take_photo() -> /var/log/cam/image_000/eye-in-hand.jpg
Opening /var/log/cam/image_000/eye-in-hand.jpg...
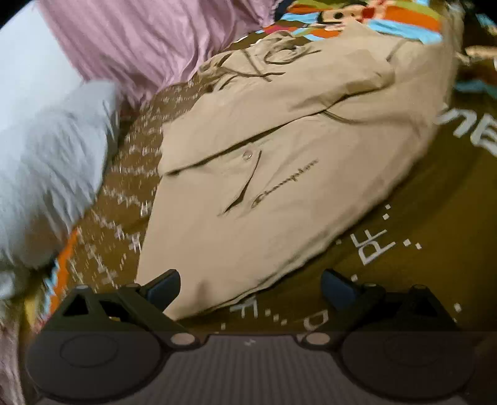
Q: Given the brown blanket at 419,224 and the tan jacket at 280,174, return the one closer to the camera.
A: the brown blanket
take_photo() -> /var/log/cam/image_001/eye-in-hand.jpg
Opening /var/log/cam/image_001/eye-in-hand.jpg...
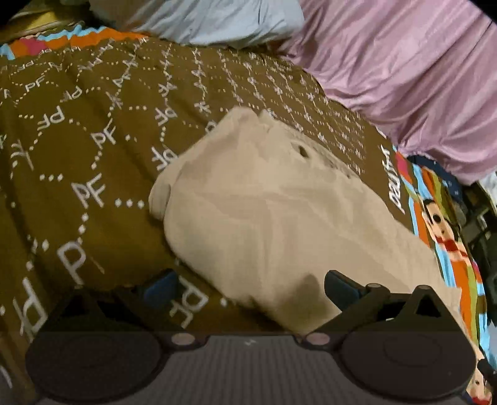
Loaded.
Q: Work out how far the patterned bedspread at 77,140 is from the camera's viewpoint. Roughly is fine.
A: 0.15 meters
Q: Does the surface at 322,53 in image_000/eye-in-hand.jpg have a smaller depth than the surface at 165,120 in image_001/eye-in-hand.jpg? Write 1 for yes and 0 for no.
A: 0
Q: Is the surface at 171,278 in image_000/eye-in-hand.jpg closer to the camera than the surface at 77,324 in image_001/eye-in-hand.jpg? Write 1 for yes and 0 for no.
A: 0
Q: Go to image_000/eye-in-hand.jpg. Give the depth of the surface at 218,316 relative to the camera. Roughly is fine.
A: 0.17 meters
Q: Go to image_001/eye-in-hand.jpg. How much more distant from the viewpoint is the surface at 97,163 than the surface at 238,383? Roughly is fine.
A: 0.12 meters
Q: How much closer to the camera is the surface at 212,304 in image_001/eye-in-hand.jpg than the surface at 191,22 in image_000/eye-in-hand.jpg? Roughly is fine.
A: 0.62 meters
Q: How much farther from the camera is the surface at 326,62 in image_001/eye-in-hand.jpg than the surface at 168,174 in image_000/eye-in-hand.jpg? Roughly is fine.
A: 0.56 meters
